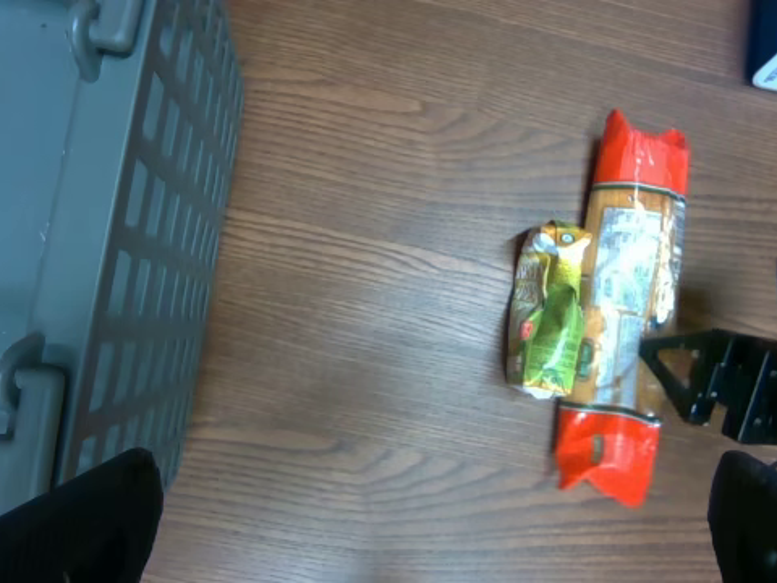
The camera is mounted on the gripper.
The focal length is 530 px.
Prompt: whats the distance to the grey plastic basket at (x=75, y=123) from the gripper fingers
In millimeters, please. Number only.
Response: 163

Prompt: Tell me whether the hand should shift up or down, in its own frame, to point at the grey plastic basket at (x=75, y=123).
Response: up

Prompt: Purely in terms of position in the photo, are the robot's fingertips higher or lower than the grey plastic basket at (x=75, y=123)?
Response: lower

